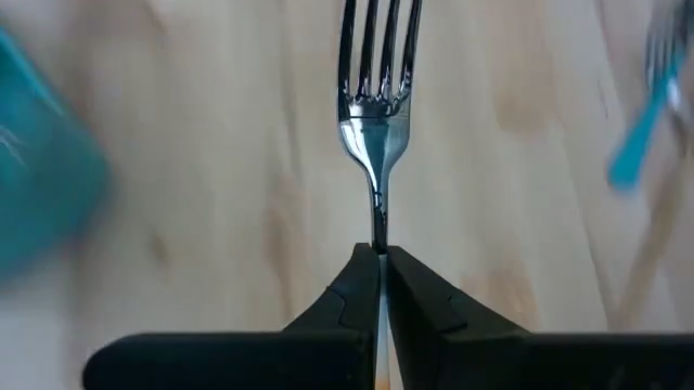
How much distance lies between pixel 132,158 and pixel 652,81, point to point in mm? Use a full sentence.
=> The direct distance between pixel 132,158 and pixel 652,81 works out to 346 millimetres.
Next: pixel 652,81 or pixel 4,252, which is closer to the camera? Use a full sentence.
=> Looking at pixel 652,81 and pixel 4,252, the camera sits closer to pixel 4,252.
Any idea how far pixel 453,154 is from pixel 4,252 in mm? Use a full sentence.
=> The Euclidean distance from pixel 453,154 to pixel 4,252 measures 248 millimetres.
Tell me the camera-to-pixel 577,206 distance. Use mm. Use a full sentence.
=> The distance from the camera to pixel 577,206 is 222 millimetres.
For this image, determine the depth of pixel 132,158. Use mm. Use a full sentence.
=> From the viewpoint of this photo, pixel 132,158 is 205 millimetres away.
